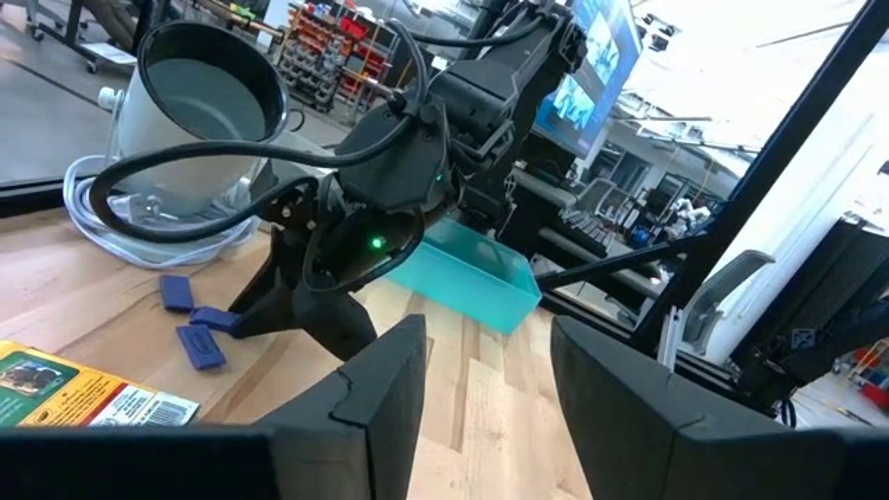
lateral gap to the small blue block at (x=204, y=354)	17.0cm to the left
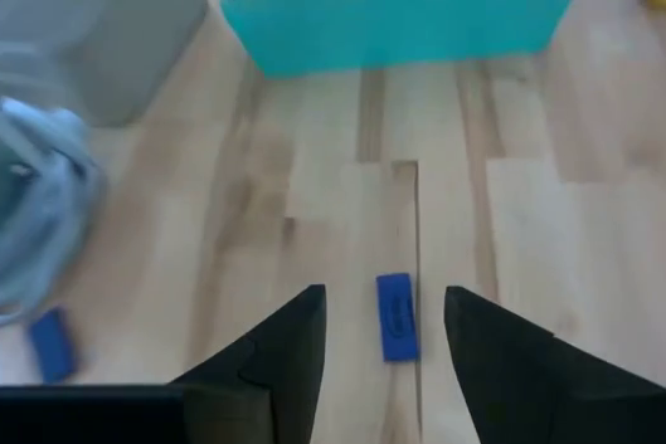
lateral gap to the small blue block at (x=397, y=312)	1.5cm to the right
